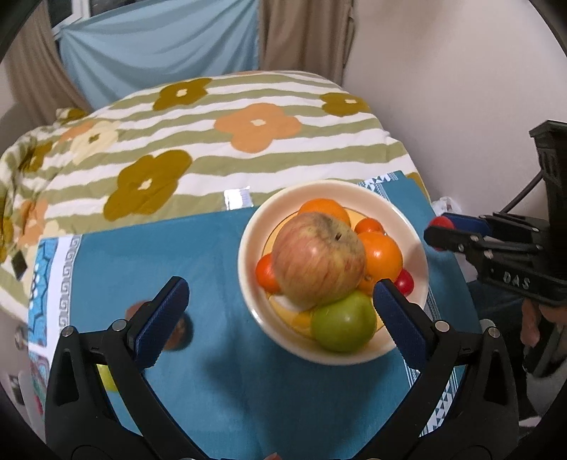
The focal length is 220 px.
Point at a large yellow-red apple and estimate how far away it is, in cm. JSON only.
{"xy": [318, 254], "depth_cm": 13.0}
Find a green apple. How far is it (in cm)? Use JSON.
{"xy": [343, 326], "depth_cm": 14.6}
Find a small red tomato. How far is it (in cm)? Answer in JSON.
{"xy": [266, 280], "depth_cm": 18.6}
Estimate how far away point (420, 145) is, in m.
0.74
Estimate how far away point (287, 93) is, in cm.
80.9
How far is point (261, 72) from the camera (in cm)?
90.9
